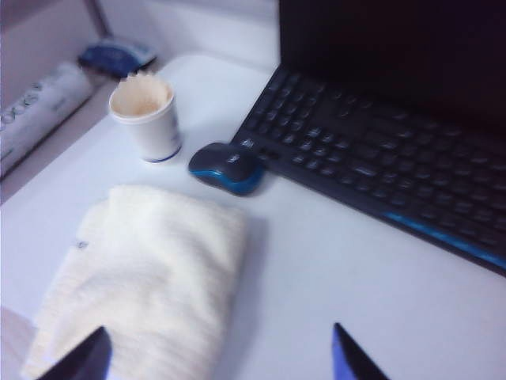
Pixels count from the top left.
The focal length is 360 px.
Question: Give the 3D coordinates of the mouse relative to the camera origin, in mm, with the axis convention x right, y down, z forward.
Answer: (-35, -24, 409)

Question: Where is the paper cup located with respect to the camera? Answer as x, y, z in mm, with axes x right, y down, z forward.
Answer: (-121, -76, 393)

